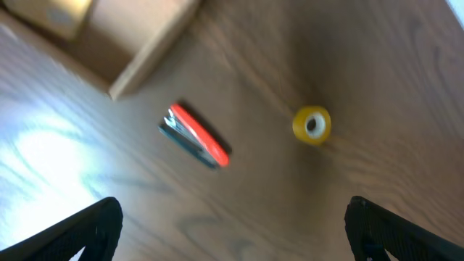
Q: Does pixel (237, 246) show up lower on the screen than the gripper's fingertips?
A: yes
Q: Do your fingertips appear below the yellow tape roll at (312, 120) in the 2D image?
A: yes
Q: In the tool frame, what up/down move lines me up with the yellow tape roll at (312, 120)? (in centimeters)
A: down by 7 centimeters
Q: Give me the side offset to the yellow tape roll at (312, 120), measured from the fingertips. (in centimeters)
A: right by 12 centimeters
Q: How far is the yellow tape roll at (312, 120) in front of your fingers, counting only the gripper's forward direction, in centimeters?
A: 26 centimeters
